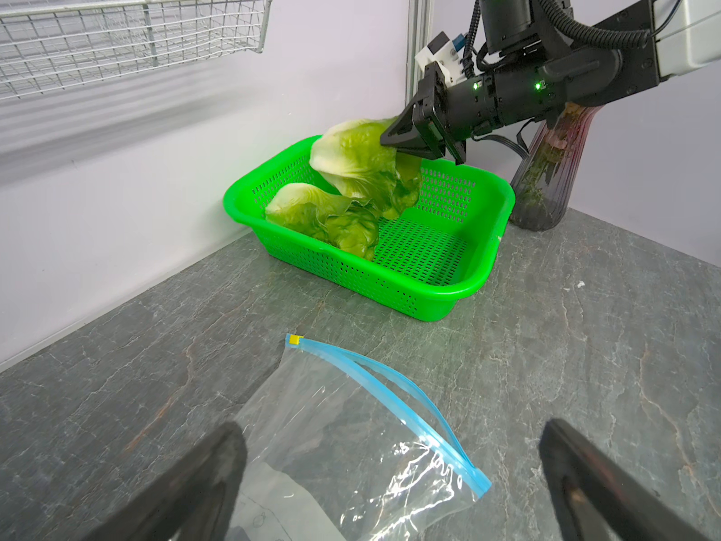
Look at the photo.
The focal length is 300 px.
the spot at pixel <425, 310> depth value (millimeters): 367
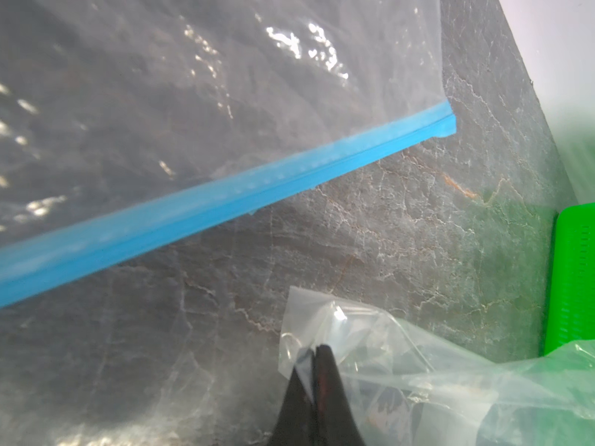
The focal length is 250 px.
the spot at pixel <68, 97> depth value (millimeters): 87
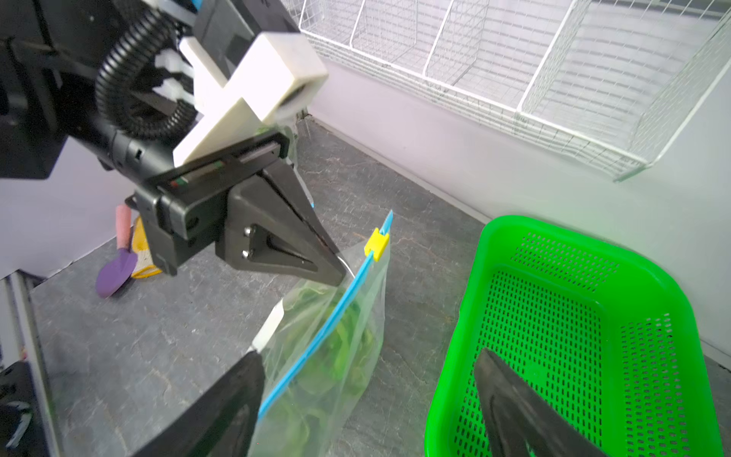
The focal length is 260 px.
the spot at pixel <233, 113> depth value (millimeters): 120
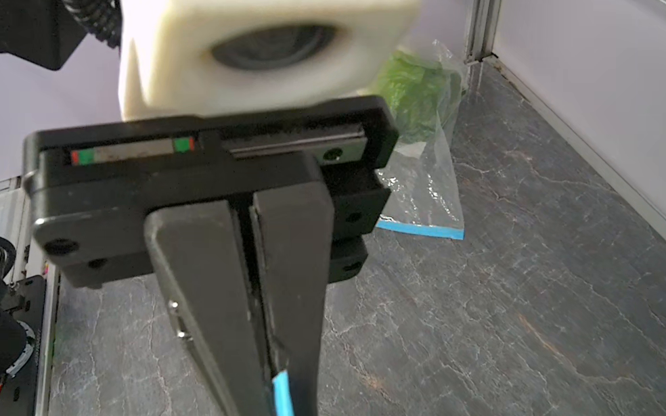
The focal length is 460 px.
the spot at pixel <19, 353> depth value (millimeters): 480
